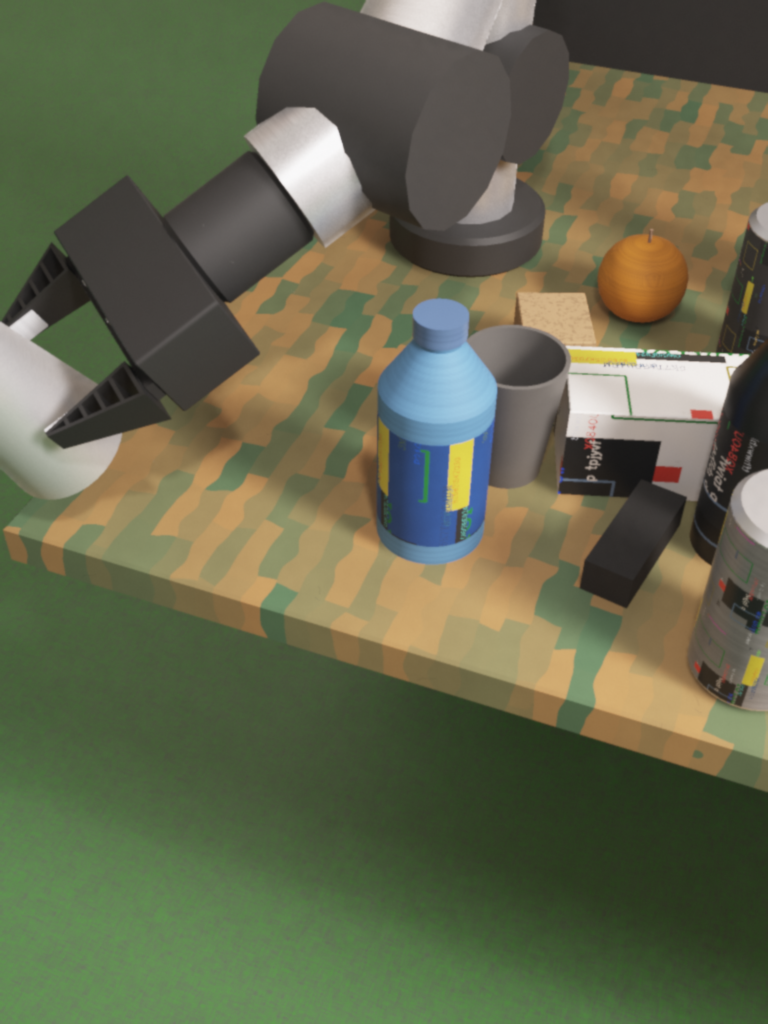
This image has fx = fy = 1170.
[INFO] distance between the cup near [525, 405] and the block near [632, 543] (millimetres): 103
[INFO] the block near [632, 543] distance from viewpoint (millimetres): 686
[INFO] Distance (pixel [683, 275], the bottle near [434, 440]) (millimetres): 326
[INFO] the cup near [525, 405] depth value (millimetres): 699
